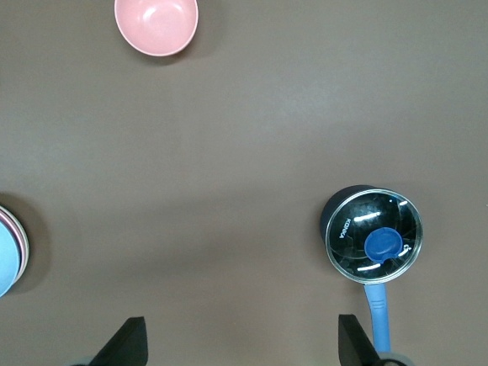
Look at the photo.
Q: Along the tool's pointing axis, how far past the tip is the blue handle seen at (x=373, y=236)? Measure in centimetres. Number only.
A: 36.9
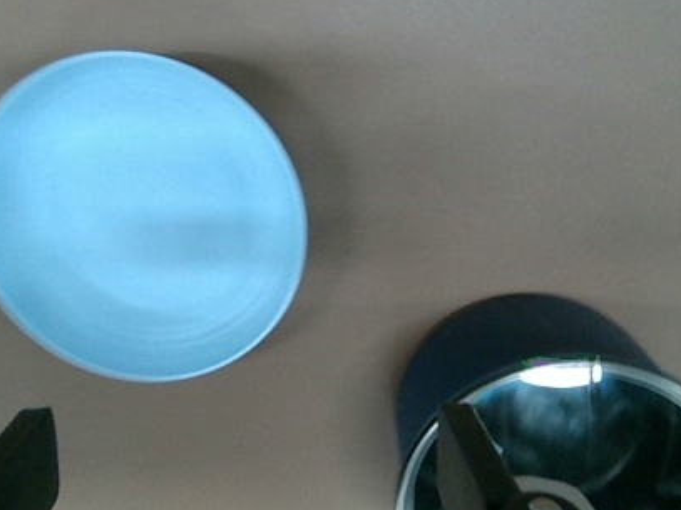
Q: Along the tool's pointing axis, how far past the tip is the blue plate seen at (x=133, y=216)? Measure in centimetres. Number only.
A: 23.4
